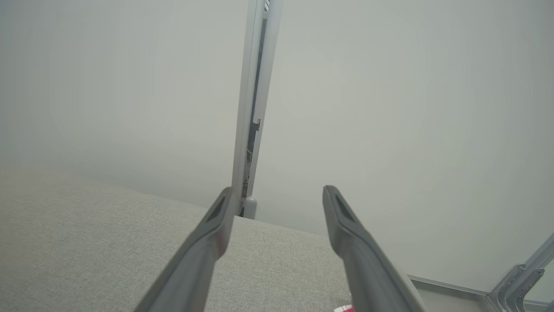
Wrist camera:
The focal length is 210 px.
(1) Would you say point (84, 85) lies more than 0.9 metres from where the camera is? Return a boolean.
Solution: false
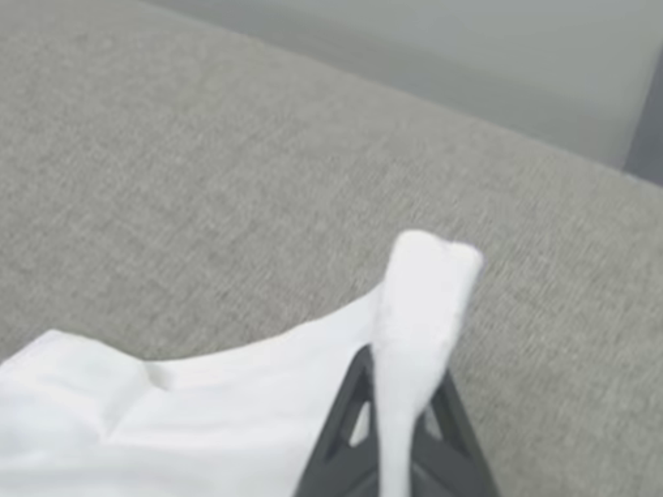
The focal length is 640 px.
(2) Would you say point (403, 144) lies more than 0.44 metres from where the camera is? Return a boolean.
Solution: false
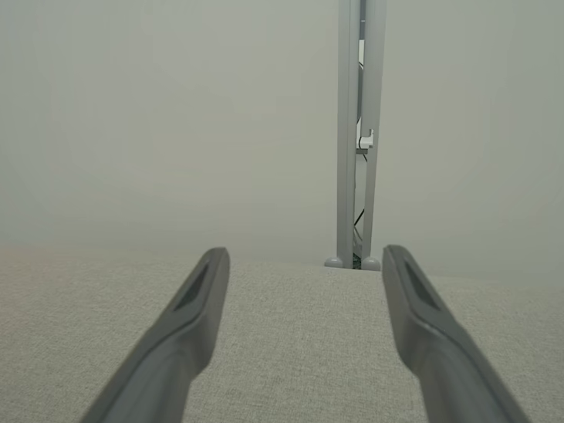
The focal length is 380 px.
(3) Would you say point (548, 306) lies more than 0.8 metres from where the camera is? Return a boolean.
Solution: false
